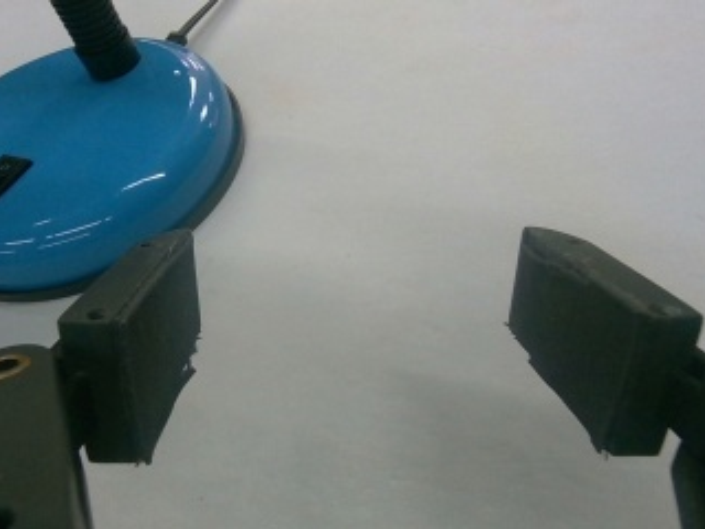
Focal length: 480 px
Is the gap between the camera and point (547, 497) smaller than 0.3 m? Yes.
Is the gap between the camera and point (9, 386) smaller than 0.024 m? No.
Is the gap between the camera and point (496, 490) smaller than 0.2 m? Yes.
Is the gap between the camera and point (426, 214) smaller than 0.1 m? No.
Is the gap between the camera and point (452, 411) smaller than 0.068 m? No.
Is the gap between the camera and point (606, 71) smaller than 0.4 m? Yes.
